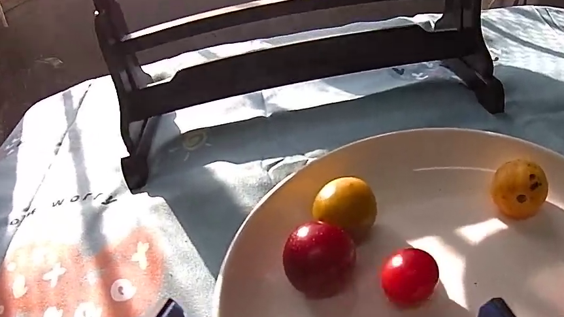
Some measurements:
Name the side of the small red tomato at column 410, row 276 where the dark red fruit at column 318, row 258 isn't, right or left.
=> right
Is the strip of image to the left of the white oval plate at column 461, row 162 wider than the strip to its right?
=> yes
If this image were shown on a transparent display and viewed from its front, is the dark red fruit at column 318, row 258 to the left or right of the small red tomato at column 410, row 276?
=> left
